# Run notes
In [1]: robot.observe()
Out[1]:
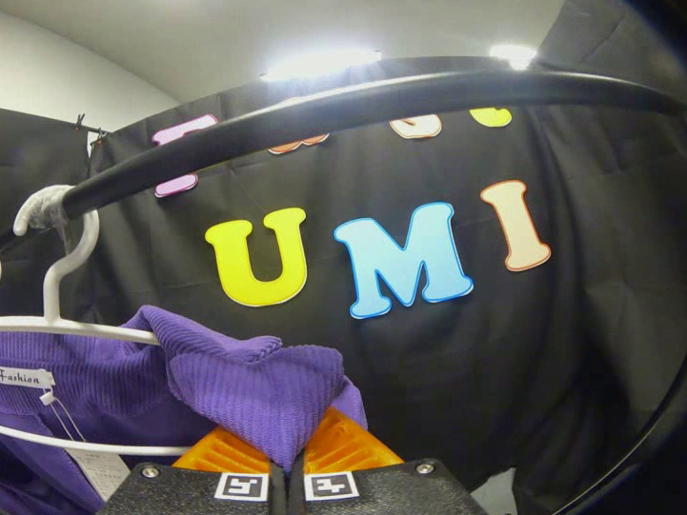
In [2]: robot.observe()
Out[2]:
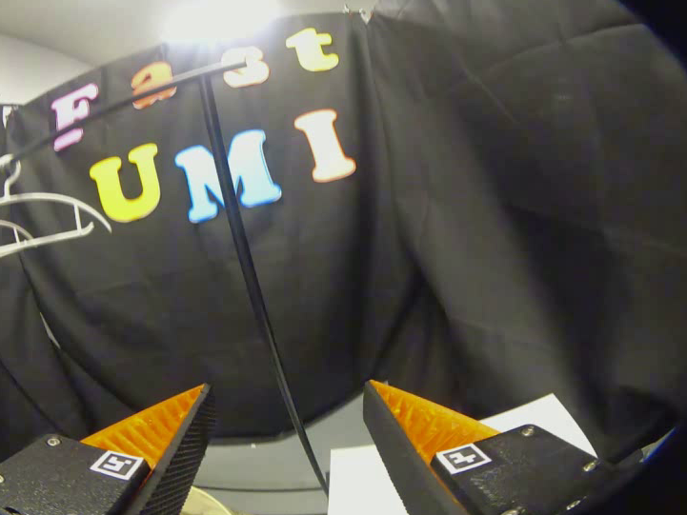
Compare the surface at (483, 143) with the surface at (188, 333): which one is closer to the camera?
Going with the surface at (483, 143).
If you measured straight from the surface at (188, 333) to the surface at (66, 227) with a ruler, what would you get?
About 0.804 m apart.
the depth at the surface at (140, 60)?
It's 0.950 m away.
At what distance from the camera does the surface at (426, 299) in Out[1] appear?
It's about 0.918 m away.
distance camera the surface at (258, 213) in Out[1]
About 1.008 m from the camera.
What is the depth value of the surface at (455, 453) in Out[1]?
About 0.803 m.
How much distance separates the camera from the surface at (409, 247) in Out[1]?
Approximately 0.955 m.
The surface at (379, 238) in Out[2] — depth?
Maybe 1.251 m.
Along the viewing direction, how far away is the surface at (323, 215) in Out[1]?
Roughly 1.003 m from the viewpoint.
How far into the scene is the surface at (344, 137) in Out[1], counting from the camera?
1.045 m, roughly.
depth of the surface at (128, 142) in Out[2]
Roughly 0.996 m from the viewpoint.
